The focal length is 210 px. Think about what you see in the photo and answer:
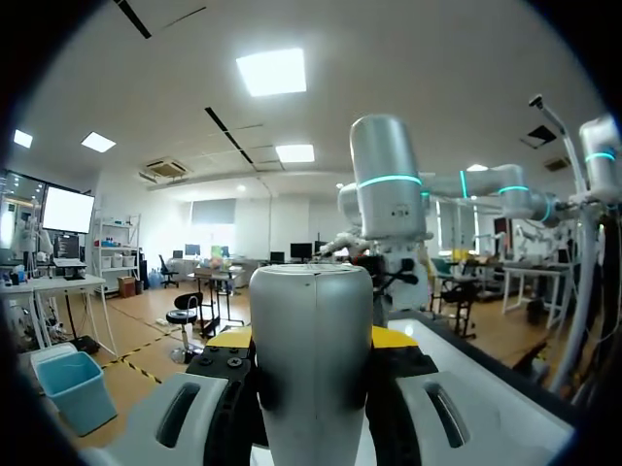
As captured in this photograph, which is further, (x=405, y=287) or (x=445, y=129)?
(x=445, y=129)

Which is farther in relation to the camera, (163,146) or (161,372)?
(163,146)

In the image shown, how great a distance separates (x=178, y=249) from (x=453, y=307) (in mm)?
6429

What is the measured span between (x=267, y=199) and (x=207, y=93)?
3370mm

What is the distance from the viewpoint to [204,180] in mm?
3897

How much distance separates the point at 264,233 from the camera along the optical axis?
4747 millimetres

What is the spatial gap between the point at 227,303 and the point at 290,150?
98.34 inches

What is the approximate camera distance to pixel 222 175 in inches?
154.25

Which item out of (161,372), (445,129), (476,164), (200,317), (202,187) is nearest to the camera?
(161,372)

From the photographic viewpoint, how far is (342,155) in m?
3.326

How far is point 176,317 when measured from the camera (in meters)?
1.358

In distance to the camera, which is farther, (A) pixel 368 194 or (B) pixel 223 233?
(B) pixel 223 233

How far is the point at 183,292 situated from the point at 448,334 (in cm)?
476.7

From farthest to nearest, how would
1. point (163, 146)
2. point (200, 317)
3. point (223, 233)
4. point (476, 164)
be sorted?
1. point (223, 233)
2. point (476, 164)
3. point (163, 146)
4. point (200, 317)

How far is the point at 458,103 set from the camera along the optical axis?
151.4 centimetres

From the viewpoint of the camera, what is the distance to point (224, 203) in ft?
15.920

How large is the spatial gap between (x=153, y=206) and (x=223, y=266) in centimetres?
371.5

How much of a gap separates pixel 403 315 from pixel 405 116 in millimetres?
2368

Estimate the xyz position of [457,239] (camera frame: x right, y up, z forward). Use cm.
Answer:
(324.8, 2.1, 392.9)

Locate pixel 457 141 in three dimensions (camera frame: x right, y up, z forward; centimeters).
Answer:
(215.1, 150.8, 231.6)

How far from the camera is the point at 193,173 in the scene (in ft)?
11.996

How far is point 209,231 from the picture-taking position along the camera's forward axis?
4788 millimetres

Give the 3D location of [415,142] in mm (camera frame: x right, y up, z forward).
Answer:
(1508, 1485, 2599)
